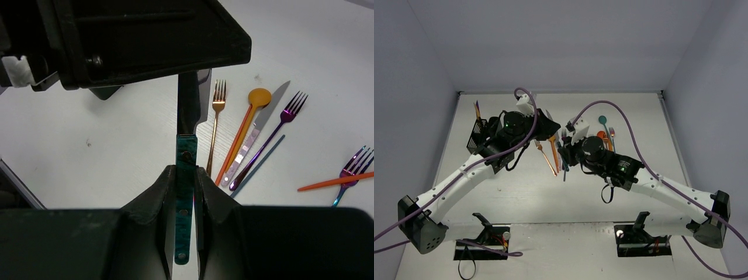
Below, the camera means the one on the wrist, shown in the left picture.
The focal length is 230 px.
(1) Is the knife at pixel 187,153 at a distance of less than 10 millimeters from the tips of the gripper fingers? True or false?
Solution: False
